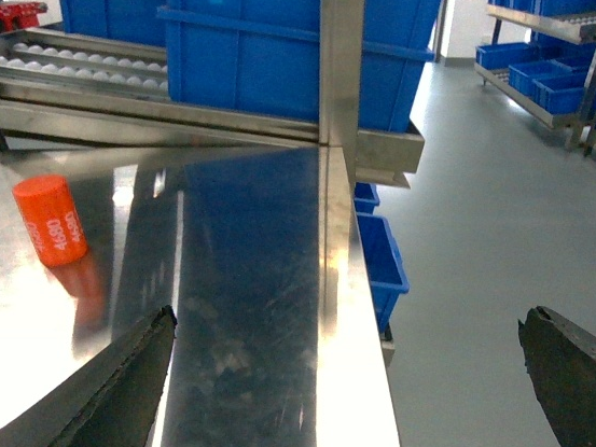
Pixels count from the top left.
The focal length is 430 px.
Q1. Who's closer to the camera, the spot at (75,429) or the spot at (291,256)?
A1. the spot at (75,429)

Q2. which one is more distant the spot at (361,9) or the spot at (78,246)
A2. the spot at (361,9)

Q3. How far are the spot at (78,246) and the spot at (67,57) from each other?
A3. approx. 792 mm

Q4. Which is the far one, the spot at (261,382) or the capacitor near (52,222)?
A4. the capacitor near (52,222)

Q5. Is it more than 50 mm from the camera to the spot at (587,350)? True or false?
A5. true

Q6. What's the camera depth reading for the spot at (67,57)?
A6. approx. 1037 mm

